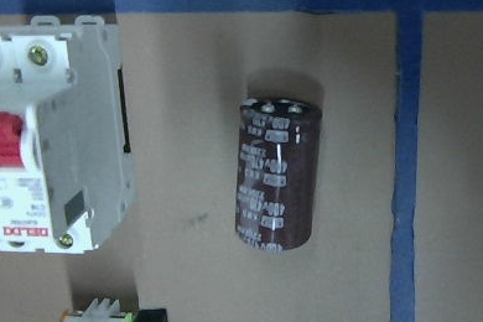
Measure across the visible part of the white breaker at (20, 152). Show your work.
True size ≈ 7.3 cm
Edges: (8, 27), (31, 250)
Size in pixels = √((31 − 8)² + (250 − 27)²) = 224 px
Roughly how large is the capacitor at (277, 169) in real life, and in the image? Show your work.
True size ≈ 5.6 cm
Edges: (274, 251), (281, 98)
Size in pixels = √((281 − 274)² + (251 − 98)²) = 153 px
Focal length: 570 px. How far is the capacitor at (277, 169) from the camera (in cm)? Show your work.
Distance = focal length × true size / size in pixels = 570 × 5.6 / 153 = 20.9 cm
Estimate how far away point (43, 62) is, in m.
0.183
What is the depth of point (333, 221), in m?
0.235
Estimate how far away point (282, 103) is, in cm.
21.6
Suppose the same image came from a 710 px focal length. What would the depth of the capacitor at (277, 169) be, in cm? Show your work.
Distance = focal length × true size / size in pixels = 710 × 5.6 / 153 = 26.0 cm
